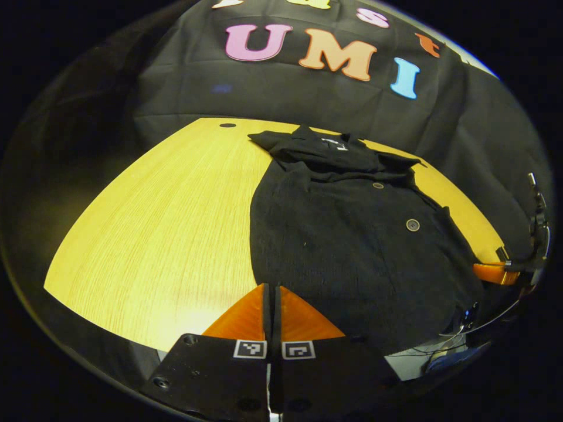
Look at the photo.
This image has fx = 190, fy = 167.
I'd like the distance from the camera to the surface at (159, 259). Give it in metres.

Its depth is about 0.132 m.

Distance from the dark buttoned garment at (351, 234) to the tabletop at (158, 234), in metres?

About 0.205 m, straight-line.

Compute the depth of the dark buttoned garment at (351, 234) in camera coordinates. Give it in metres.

It's roughly 0.197 m from the lens.

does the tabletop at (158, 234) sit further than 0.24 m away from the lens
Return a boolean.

False

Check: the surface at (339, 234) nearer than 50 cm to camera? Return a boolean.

True

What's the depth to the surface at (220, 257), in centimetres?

Approximately 15.2 cm.

